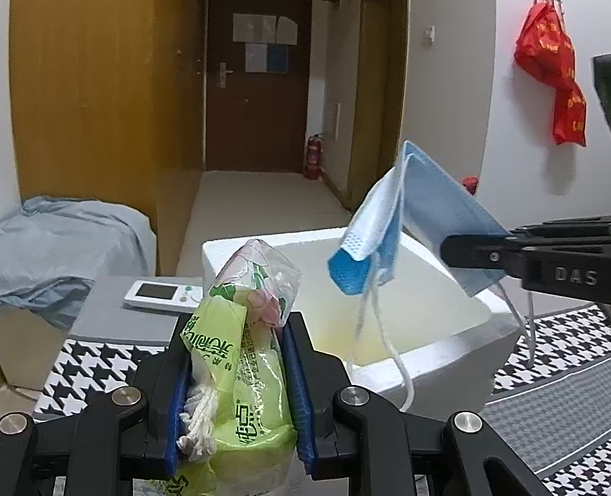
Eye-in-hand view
Estimate depth: the white foam box near [470, 339].
A) 13.0cm
B) 20.3cm
Answer: B
Estimate depth: the covered bin near [50, 264].
A) 139.4cm
B) 92.0cm
Answer: B
Estimate depth: the white remote near [161, 293].
A) 22.9cm
B) 94.6cm
C) 192.1cm
D) 46.6cm
Answer: D
Estimate depth: the spot at [15, 381].
A) 150.2cm
B) 99.6cm
Answer: B
Estimate depth: the spot at [534, 113].
A) 134.1cm
B) 28.1cm
C) 61.4cm
Answer: A
Estimate depth: the spot at [323, 277].
A) 30.6cm
B) 18.0cm
Answer: A
Does the spot at [49, 179] sit beyond the 90cm mark from the camera?
A) Yes
B) No
Answer: A
